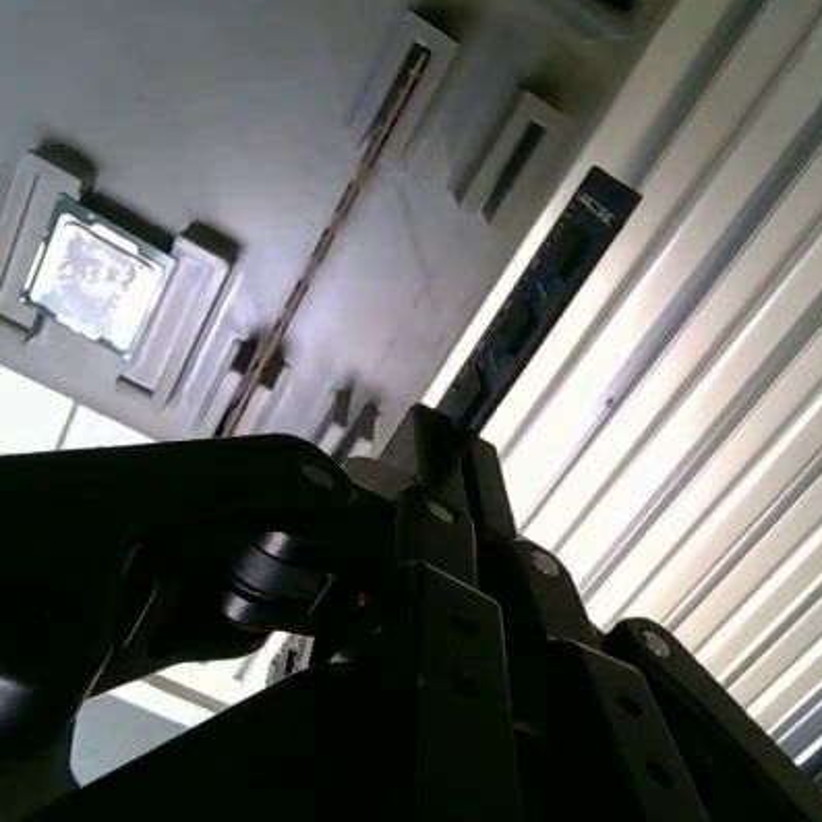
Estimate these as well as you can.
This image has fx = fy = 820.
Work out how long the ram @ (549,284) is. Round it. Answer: Approximately 2 inches.
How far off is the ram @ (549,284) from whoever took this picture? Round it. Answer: Approximately 5 inches.
